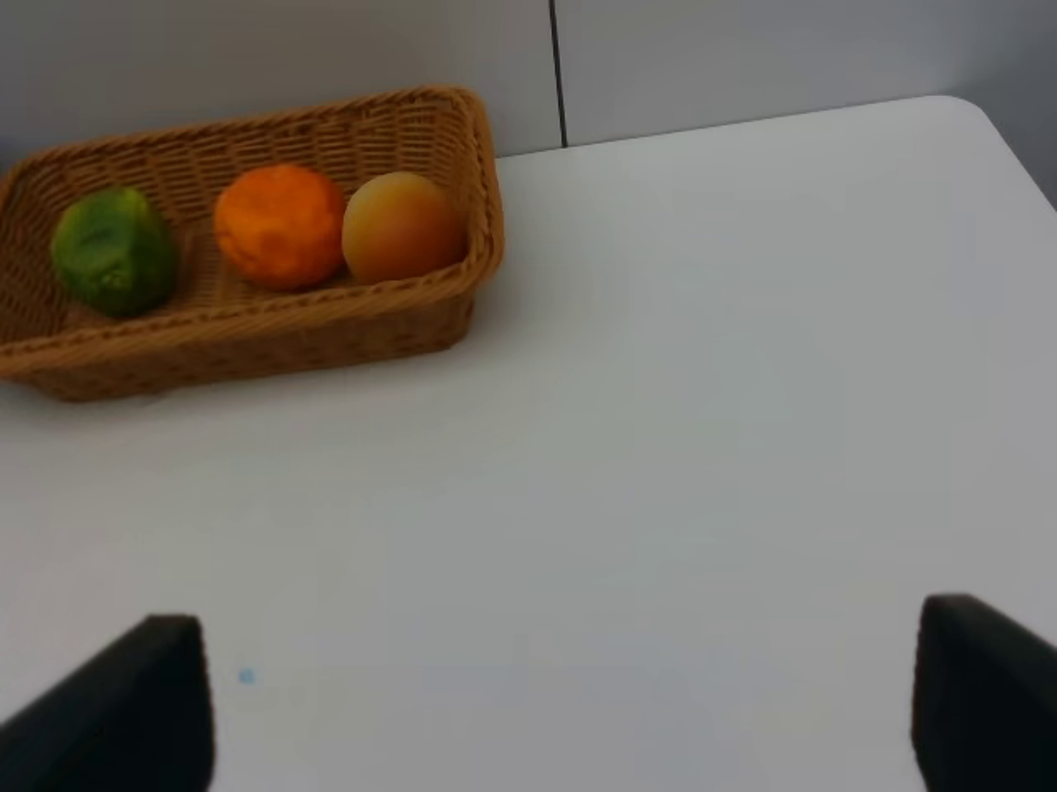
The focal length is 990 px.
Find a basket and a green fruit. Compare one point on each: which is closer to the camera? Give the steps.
Basket: at (225, 329), depth ≈ 48.8 cm
Green fruit: at (116, 256), depth ≈ 54.5 cm
Comparison: 48.8 < 54.5
Closer to the camera: basket
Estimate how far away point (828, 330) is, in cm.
53.4
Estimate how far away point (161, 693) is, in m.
0.106
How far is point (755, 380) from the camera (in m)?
0.516
